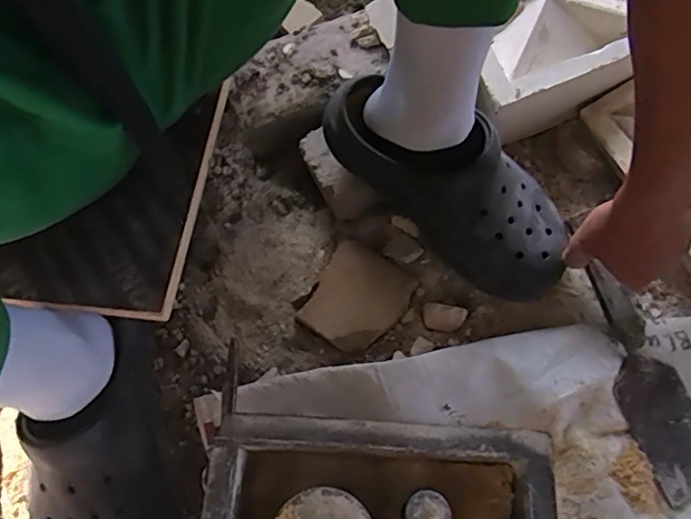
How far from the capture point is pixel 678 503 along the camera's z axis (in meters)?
0.505

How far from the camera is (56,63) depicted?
353 millimetres

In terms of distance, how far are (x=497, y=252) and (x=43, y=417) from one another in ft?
1.300

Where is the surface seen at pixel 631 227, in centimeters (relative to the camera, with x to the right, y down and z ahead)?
(21.4, -2.4, 43.7)

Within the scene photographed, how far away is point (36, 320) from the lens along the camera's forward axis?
0.439 meters

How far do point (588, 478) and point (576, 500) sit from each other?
2.2 centimetres

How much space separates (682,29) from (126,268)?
39.8 centimetres

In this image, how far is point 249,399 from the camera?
1.730ft

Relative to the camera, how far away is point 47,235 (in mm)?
477

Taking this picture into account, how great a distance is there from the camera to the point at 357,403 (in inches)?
20.57

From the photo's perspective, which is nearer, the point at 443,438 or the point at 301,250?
the point at 443,438

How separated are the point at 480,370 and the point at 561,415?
0.272 ft

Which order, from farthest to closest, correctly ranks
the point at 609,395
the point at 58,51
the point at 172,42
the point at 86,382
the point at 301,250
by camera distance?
1. the point at 301,250
2. the point at 609,395
3. the point at 86,382
4. the point at 172,42
5. the point at 58,51

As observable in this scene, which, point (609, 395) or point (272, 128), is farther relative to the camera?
point (272, 128)

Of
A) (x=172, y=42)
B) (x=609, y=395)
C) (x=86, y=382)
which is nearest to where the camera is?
(x=172, y=42)

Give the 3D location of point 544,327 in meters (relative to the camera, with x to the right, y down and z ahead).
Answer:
(0.191, 0.065, 0.561)

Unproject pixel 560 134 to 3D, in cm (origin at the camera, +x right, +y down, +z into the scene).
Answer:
(23.7, -13.8, 64.4)

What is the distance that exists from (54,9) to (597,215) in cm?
40.0

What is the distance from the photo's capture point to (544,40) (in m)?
0.588

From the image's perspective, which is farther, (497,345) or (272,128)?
(272,128)

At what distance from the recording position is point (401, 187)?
1.789ft

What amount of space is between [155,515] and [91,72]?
338 mm

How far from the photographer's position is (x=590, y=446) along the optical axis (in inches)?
20.39
